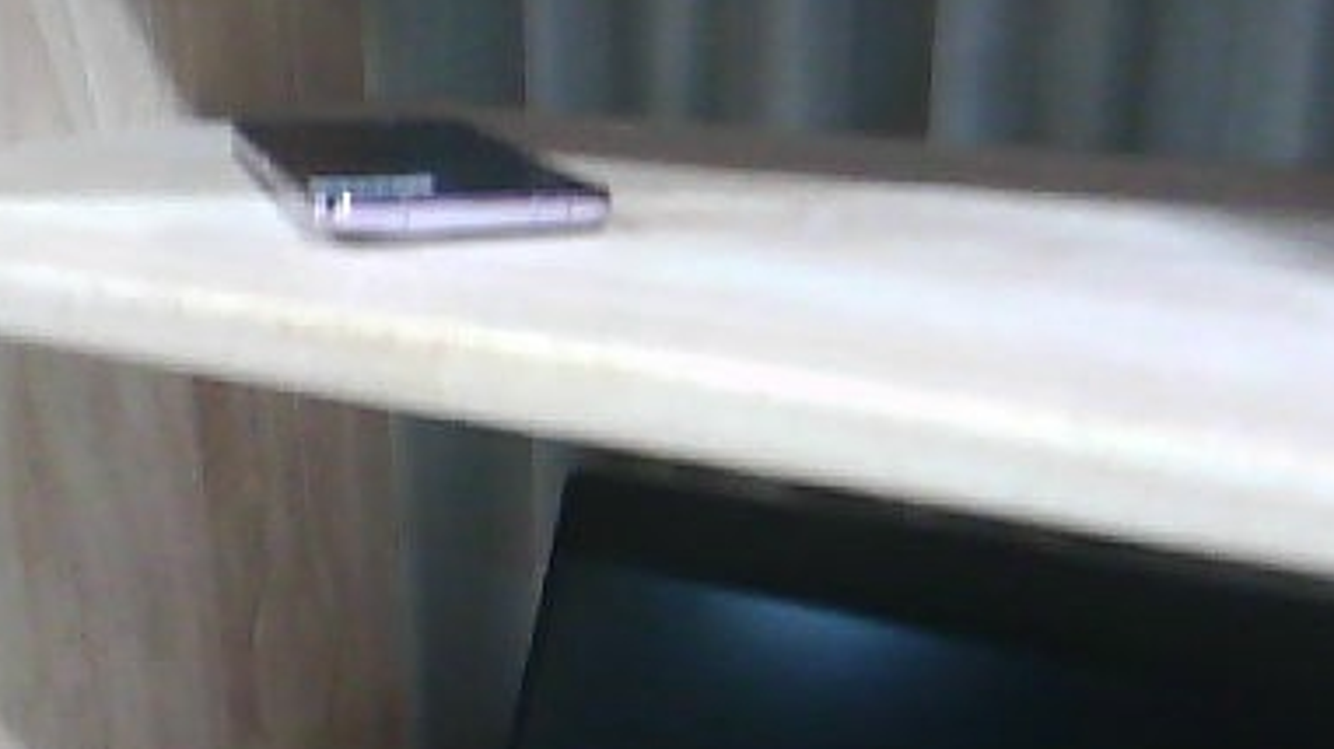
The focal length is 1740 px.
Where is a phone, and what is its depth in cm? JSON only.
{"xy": [351, 176], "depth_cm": 44.2}
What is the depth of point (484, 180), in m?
0.45
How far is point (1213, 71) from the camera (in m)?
0.59
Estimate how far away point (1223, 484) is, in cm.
28.1
